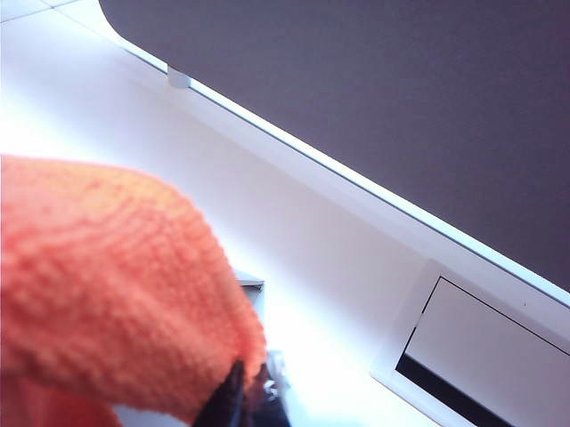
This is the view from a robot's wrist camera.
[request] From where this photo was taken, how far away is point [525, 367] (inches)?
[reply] 11 inches
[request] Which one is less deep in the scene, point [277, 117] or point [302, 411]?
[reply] Point [302, 411]
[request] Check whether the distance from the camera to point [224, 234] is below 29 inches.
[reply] Yes
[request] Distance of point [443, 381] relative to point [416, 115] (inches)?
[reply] 7 inches
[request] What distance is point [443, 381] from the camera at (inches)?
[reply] 10 inches
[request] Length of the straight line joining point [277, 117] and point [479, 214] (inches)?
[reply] 7 inches
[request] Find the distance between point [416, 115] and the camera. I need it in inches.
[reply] 11 inches
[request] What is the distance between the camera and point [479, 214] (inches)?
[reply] 12 inches
